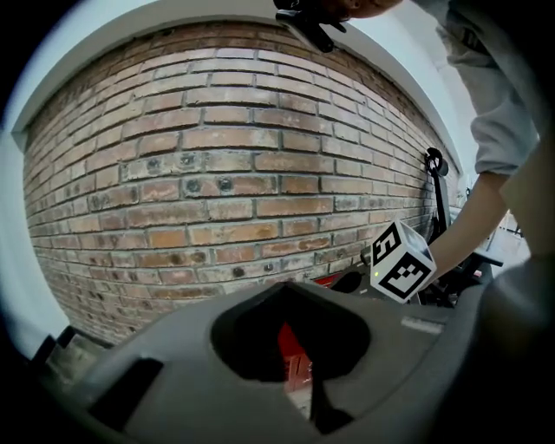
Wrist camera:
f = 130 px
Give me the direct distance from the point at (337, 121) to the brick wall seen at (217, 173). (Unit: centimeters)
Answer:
Around 39.3 centimeters
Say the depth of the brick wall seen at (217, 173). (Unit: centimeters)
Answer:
Around 28.1 centimeters
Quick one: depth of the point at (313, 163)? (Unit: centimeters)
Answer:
Around 34.4 centimeters
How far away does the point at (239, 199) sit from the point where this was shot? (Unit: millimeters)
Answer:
Around 309 millimeters
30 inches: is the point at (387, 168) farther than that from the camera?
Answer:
No
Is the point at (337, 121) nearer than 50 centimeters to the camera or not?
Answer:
Yes
